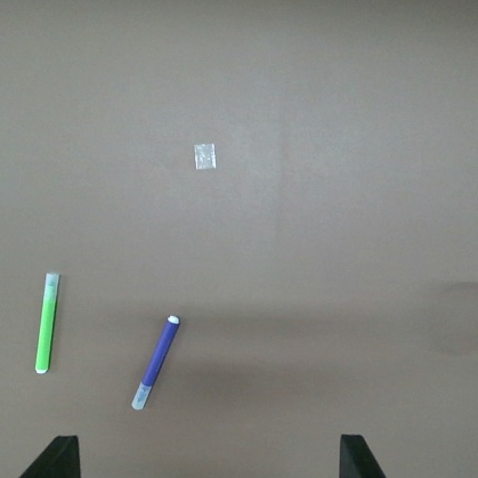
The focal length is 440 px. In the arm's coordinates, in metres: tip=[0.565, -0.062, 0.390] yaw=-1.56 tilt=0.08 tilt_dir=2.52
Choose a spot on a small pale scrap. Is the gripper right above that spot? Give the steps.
Small pale scrap: pixel (205, 160)
Spot straight below the gripper: (244, 281)
Gap right in the picture ≈ -0.045 m
Gap up in the picture ≈ 0.148 m
Picture right, in the arm's axes = (cos(yaw), sin(yaw)) = (cos(-1.56), sin(-1.56)) = (0.011, -1.000)
Picture up, in the arm's axes = (-sin(yaw), cos(yaw)) = (1.000, 0.011)
Move = gap right × picture right + gap up × picture up = -0.045 × (0.011, -1.000) + 0.148 × (1.000, 0.011) = (0.148, 0.047) m
Target = tip + move = (0.565, -0.062) + (0.148, 0.047) = (0.713, -0.015) m
Length of the move = √(0.148² + 0.047²) = 0.155 m
Lined up (within 0.02 m)? 0.155 ≥ 0.02, so no
